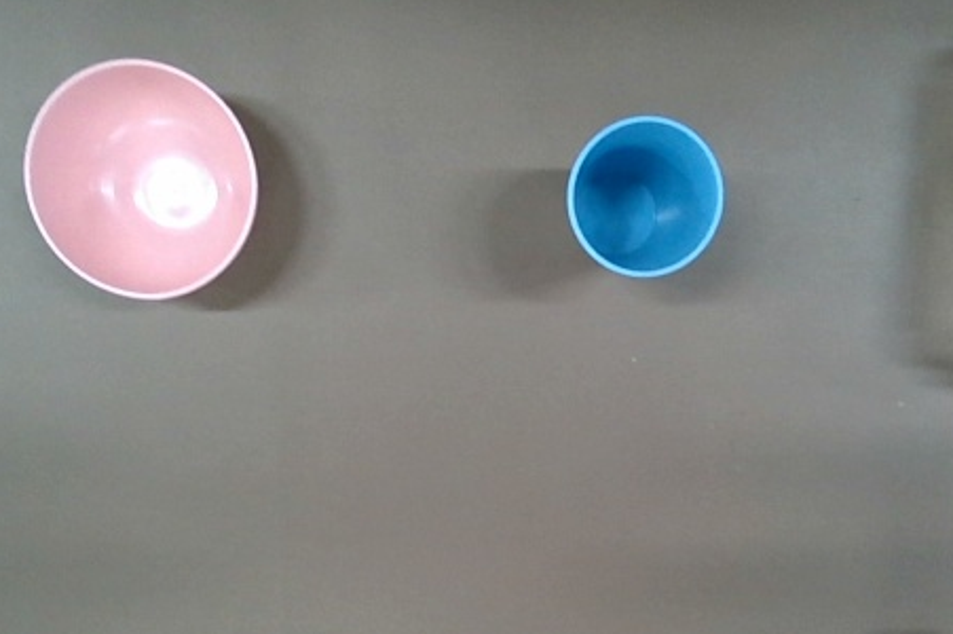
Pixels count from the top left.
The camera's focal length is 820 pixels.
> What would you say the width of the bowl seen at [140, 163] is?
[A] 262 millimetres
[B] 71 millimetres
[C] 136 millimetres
C
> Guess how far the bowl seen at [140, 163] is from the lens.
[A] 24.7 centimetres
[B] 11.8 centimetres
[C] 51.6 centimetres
C
